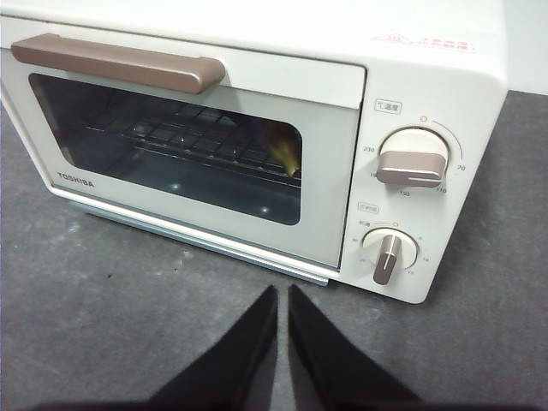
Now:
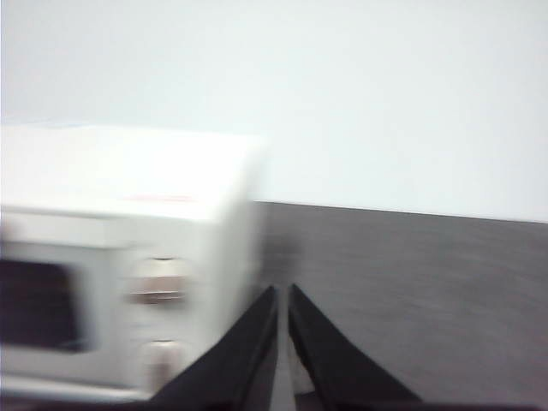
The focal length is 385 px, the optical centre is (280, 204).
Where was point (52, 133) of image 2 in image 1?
out of view
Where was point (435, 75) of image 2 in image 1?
out of view
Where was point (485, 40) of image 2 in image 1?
out of view
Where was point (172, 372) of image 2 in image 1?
[402, 267]
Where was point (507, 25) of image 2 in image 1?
out of view
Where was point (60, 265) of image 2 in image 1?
[287, 123]
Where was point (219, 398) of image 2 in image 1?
on the gripper
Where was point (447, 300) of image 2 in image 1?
out of view
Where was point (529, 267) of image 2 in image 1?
out of view
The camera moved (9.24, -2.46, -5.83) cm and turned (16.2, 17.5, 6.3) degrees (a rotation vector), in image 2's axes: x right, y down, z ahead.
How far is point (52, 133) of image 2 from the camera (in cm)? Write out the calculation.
Same point in image 1: out of view, so can't triangulate
Estimated depth ≈ 39.6 cm
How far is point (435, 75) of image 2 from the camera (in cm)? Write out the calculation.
Same point in image 1: out of view, so can't triangulate
Estimated depth ≈ 65.8 cm
